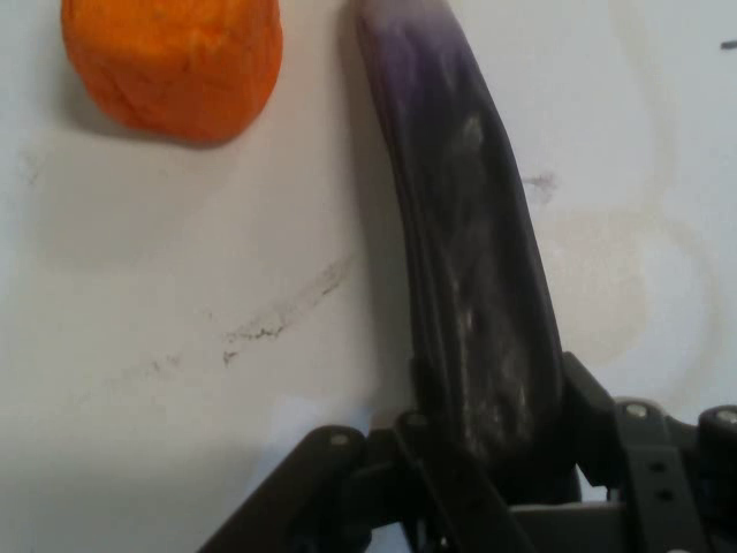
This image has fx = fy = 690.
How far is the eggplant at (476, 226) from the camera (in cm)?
17.7
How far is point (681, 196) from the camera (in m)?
0.23
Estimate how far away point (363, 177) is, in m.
0.22
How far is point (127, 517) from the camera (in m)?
0.20
